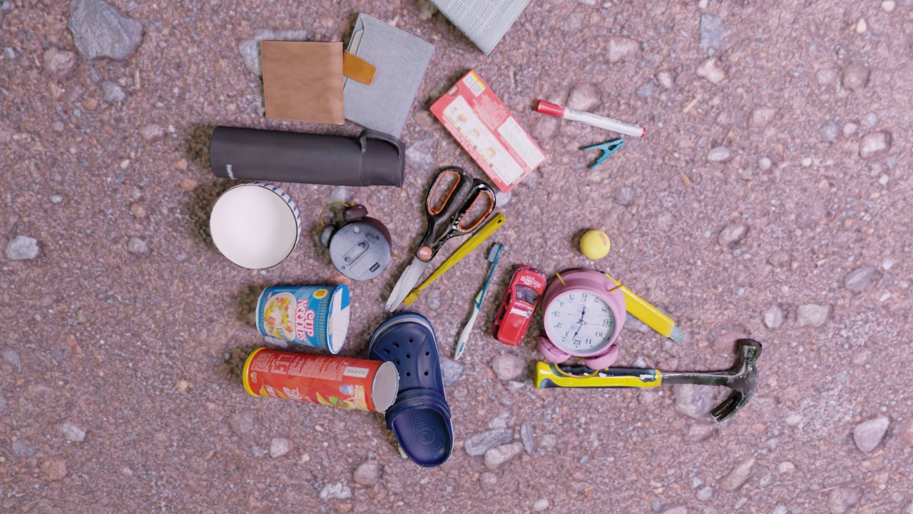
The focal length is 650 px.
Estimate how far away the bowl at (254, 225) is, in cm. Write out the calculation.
Opposite edges: (209, 226), (301, 226)
Physical size across the view ≈ 12.4 cm
Apparent size = 301 - 209 = 92 px
Distance = focal length * physical size / apparent size = 650 * 12.4 / 92 = 87.6 cm
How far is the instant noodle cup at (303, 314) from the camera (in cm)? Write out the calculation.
Opposite edges: (255, 318), (349, 318)
Physical size across the view ≈ 13.0 cm
Apparent size = 349 - 255 = 94 px
Distance = focal length * physical size / apparent size = 650 * 13.0 / 94 = 89.9 cm
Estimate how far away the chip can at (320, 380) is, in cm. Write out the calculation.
Opposite edges: (242, 371), (398, 388)
Physical size across the view ≈ 21.8 cm
Apparent size = sqrt((398 - 242)^2 + (388 - 371)^2) = 157 px
Distance = focal length * physical size / apparent size = 650 * 21.8 / 157 = 90.3 cm
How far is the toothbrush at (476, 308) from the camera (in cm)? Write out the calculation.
Opposite edges: (498, 243), (455, 360)
Physical size across the view ≈ 17.8 cm
Apparent size = sqrt((498 - 455)^2 + (360 - 243)^2) = 125 px
Distance = focal length * physical size / apparent size = 650 * 17.8 / 125 = 92.6 cm
